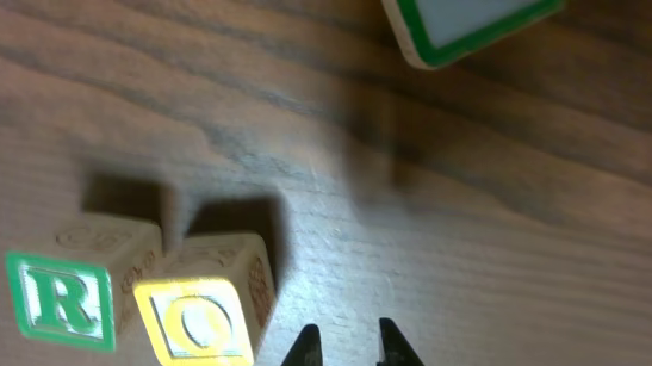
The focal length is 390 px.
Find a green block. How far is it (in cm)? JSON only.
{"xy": [60, 287], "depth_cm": 10.9}
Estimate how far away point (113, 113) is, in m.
0.120
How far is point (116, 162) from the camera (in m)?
0.126
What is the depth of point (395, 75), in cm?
10.9
